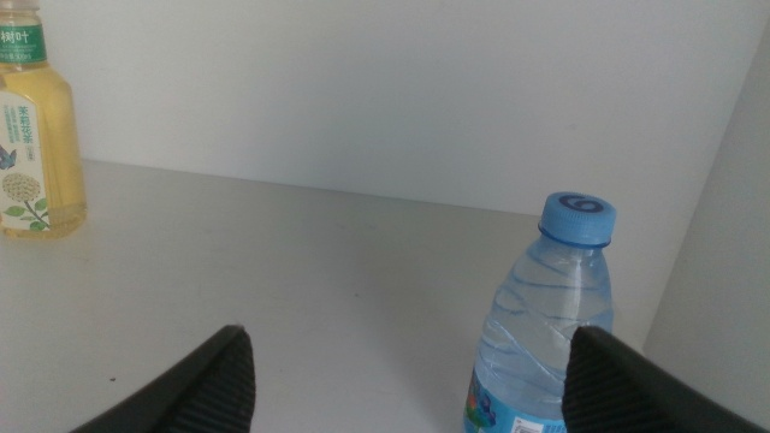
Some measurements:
What's the lateral misalignment of the blue cap at (x=579, y=215) relative to the jaws?
(A) left 7.6 cm
(B) right 7.6 cm
(B)
What distance along the pointing axis separates the jaws from the blue cap at (x=579, y=215)?
(A) 11.9 cm
(B) 8.3 cm
(A)
